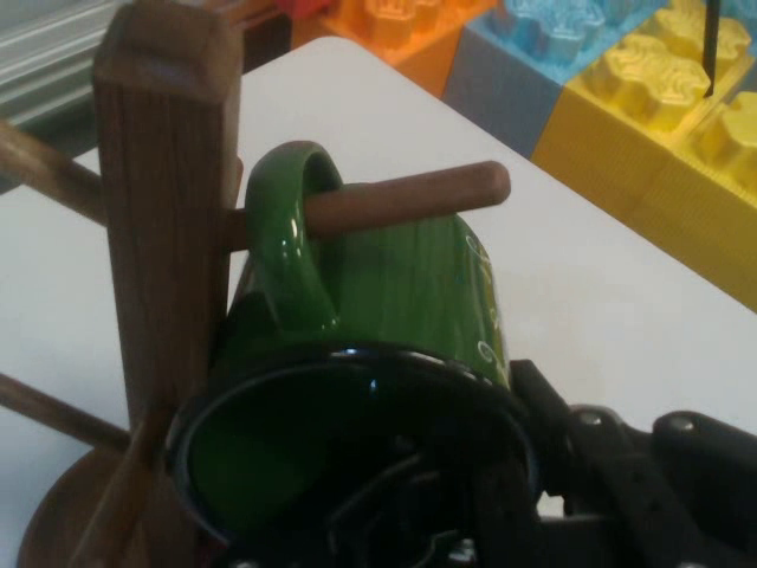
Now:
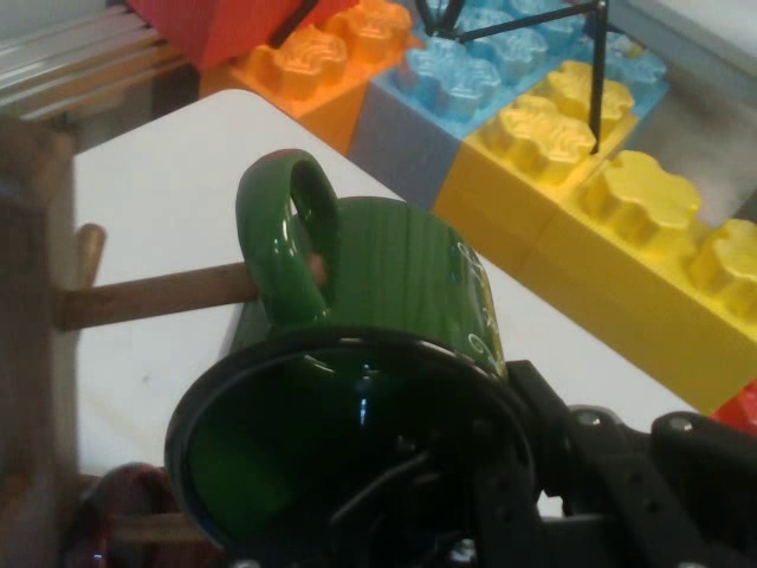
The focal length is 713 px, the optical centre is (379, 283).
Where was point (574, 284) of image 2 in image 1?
[685, 237]
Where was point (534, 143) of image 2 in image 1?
[643, 86]
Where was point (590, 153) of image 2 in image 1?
[704, 95]
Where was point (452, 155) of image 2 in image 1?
[553, 101]
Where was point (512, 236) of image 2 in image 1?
[617, 186]
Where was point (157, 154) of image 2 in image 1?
[258, 103]
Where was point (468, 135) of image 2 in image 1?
[571, 79]
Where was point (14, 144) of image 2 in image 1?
[186, 30]
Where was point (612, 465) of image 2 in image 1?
on the gripper
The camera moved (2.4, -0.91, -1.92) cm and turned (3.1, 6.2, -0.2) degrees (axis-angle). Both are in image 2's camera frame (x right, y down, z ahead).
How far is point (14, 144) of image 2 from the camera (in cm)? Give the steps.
In image 1: (186, 30)
Lens distortion: small
With the camera's turn undone = (186, 30) rotated by (-3.1, -6.2, 0.2) degrees = (106, 64)
Parallax in x = 106 − 14 = 92 px
Pixels from centre = 106 − 379 = -273 px
Depth = (focal length × move right − pixels from centre × move ahead) / parallax = (713 × 2.4 − (-273) × (-1.92)) / 92 = (1711.2 − 524.16) / 92 = 1187.04 / 92 = 12.9 cm
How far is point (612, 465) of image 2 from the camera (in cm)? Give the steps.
In image 1: it moves with the camera, so can't triangulate
Estimated depth ≈ 11.8 cm
